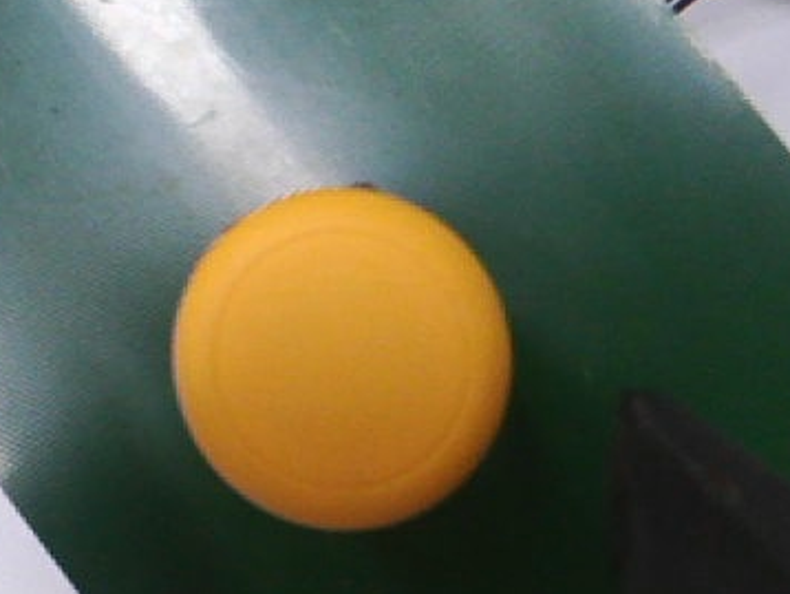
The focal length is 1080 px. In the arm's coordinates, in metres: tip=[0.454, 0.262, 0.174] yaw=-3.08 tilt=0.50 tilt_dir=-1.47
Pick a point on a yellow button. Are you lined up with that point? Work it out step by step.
Yellow button: at (340, 343)
Where the gripper would land: (307, 475)
Gap right in the picture ≈ 0.005 m
Gap up in the picture ≈ 0.015 m
Picture right, in the arm's axes = (cos(yaw), sin(yaw)) = (cos(-3.08), sin(-3.08)) = (-0.998, -0.062)
Picture up, in the arm's axes = (-sin(yaw), cos(yaw)) = (0.062, -0.998)
Move = gap right × picture right + gap up × picture up = 0.005 × (-0.998, -0.062) + 0.015 × (0.062, -0.998) = (-0.004, -0.015) m
Goal = tip + move = (0.454, 0.262) + (-0.004, -0.015) = (0.450, 0.247) m
Length of the move = √((-0.004)² + (-0.015)²) = 0.016 m
Lined up (within 0.02 m)? 0.016 < 0.02, so yes
